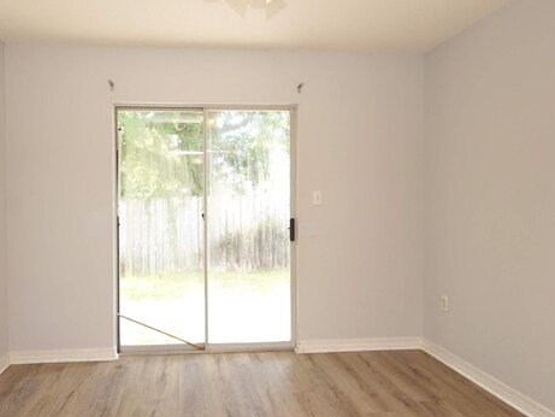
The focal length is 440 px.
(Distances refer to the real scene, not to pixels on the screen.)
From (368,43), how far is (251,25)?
1.04 meters

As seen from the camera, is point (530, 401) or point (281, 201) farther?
point (281, 201)

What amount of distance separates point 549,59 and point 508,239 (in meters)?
1.07

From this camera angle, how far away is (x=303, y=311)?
3692 millimetres

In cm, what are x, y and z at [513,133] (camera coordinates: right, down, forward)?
(146, -47, 285)

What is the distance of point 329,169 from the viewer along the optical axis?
12.2ft

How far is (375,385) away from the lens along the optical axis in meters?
3.06

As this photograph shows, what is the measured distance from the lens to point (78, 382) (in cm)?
295

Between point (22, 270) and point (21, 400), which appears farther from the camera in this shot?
point (22, 270)

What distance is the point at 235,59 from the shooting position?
3586mm

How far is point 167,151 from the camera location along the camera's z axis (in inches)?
141

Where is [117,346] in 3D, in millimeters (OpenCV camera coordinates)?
(-1321, 1136, 3483)

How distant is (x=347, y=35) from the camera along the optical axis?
3384 mm

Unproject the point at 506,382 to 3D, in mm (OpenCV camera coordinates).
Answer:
(1447, 1108, 2891)

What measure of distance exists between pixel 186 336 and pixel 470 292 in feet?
7.37

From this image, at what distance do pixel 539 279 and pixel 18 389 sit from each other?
3.37 m

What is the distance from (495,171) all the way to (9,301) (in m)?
3.68

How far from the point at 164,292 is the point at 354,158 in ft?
6.45

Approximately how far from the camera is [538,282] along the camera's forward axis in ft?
8.72

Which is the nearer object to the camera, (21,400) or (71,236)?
(21,400)

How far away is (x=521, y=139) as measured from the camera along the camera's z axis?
278cm
